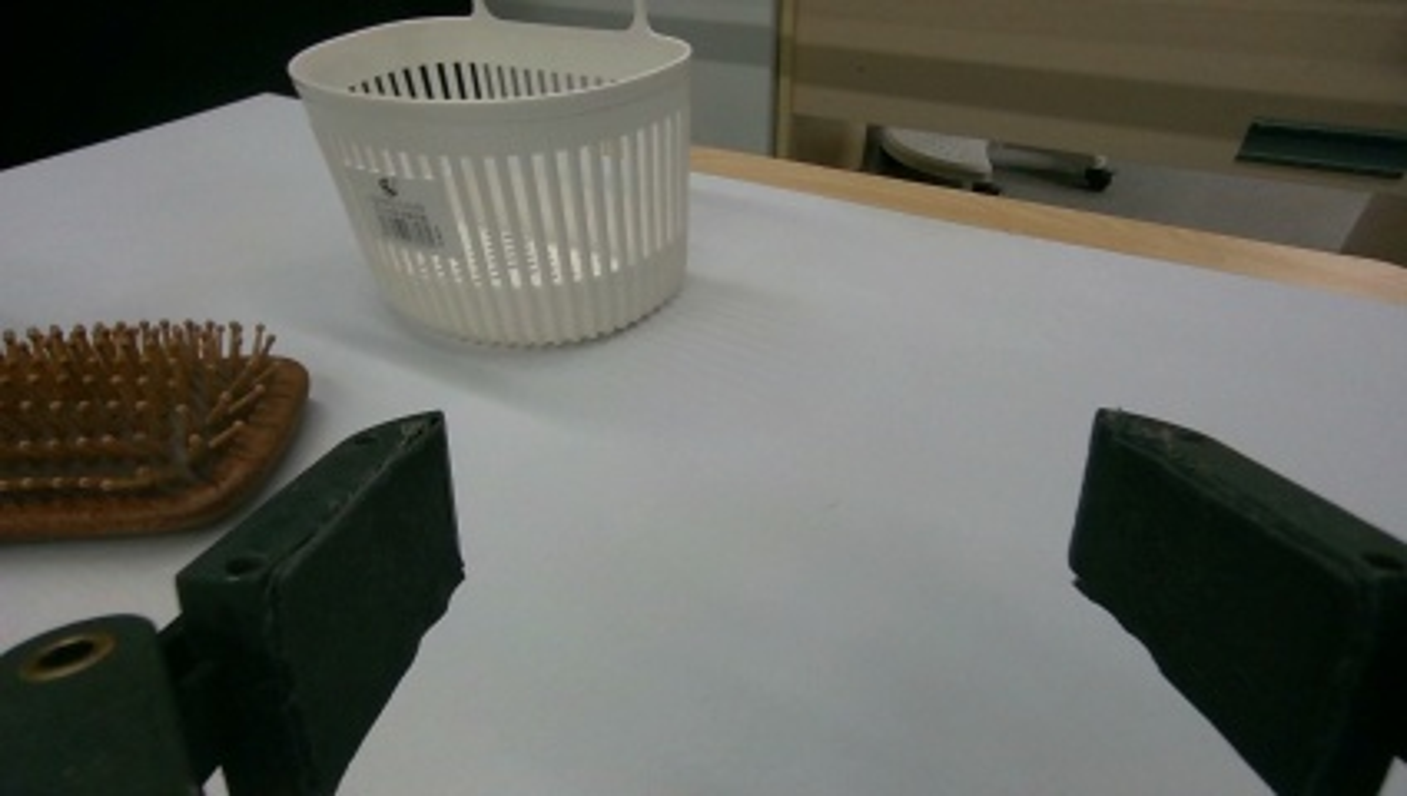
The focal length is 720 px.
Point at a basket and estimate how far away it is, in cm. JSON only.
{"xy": [499, 127], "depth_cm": 23.2}
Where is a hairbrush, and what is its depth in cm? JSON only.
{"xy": [147, 406], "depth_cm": 22.5}
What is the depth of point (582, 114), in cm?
23.6
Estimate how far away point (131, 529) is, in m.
0.207
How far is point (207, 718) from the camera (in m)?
0.060
